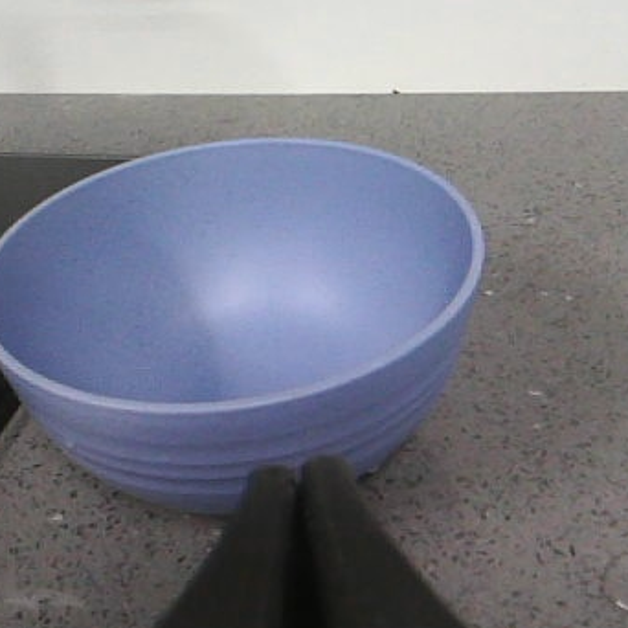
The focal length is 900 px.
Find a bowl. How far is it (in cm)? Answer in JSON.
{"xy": [210, 313], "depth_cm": 32.9}
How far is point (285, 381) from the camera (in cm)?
31.3
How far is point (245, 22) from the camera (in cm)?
54.4
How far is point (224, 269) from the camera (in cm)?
33.1
